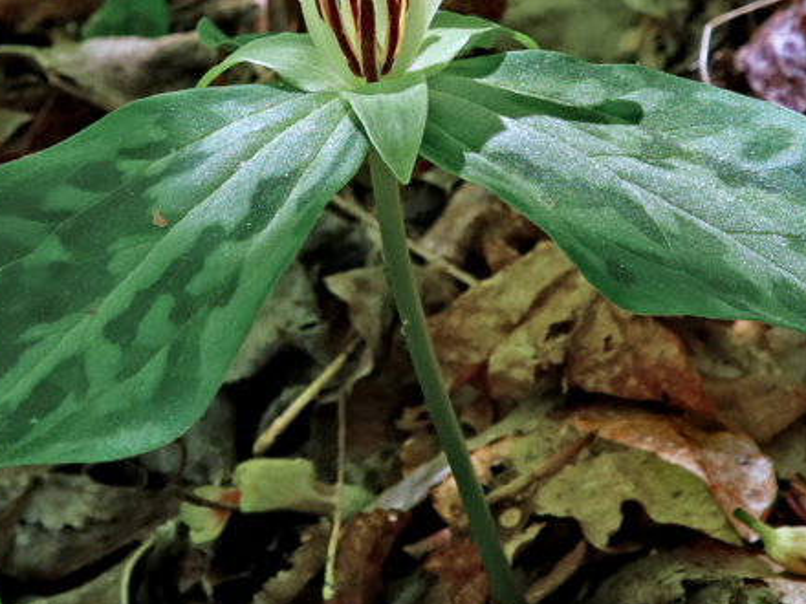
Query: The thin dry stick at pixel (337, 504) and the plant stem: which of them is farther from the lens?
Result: thin dry stick
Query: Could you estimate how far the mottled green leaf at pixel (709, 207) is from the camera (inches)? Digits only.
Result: 7.4
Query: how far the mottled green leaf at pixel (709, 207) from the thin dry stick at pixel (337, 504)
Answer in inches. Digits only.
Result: 4.8
